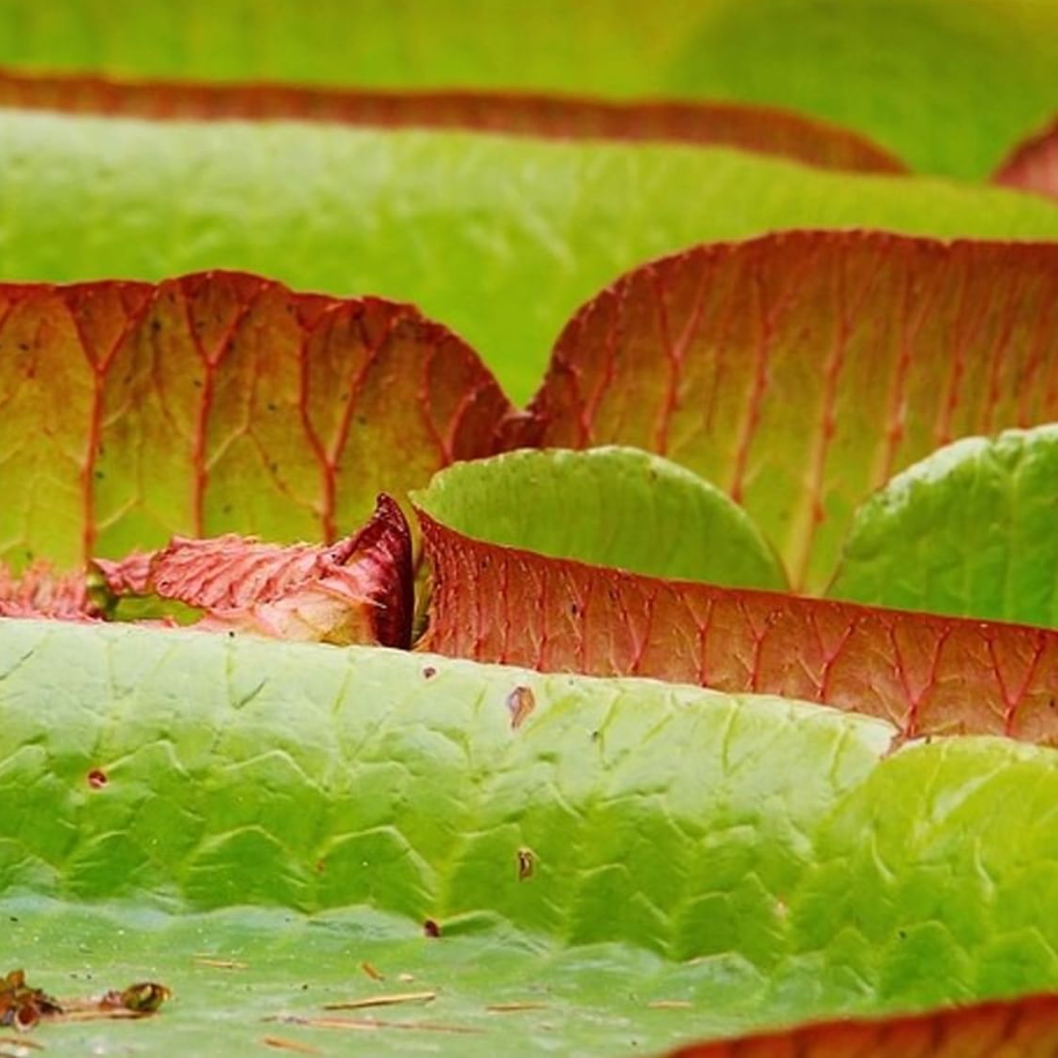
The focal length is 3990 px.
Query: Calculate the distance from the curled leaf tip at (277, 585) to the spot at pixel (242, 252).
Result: It's about 46.4 centimeters.
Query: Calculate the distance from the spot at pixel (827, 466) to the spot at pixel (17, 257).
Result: It's about 40.3 centimeters.
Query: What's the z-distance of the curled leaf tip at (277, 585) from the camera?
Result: Maybe 141.3 centimeters.
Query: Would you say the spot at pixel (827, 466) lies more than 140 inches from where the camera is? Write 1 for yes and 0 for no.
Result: 0
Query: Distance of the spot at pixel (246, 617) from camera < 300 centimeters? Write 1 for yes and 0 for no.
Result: 1
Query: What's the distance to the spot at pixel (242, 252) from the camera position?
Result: That's 185.4 centimeters.
